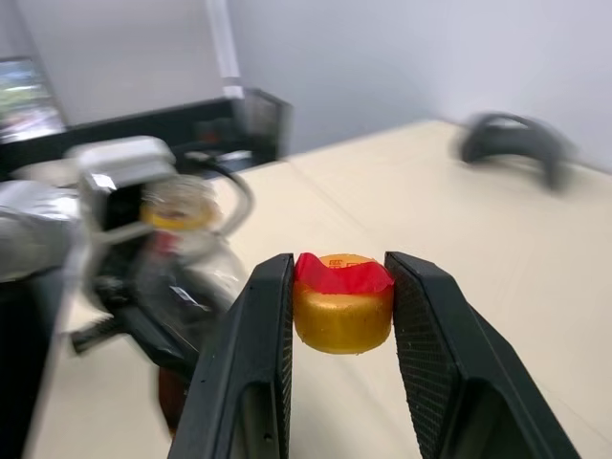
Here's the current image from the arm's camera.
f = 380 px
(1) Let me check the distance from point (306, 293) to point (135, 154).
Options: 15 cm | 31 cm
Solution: 15 cm
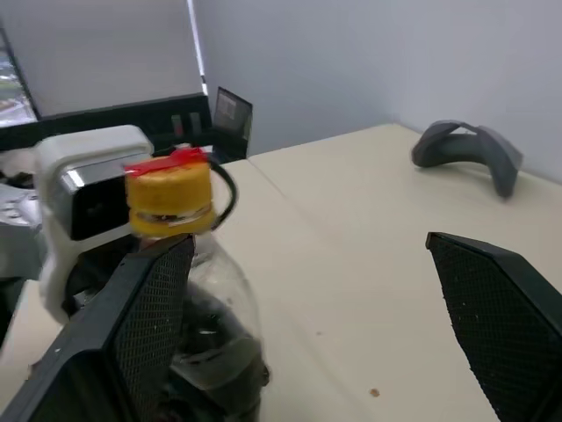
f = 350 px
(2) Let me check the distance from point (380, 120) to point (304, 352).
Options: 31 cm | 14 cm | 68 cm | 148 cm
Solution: 68 cm
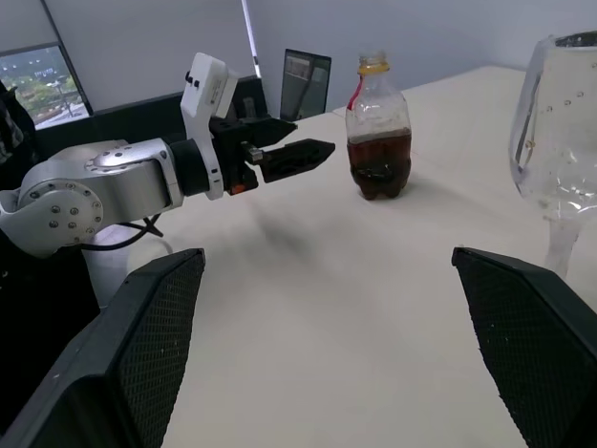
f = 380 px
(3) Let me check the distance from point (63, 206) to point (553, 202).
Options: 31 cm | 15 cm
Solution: 31 cm
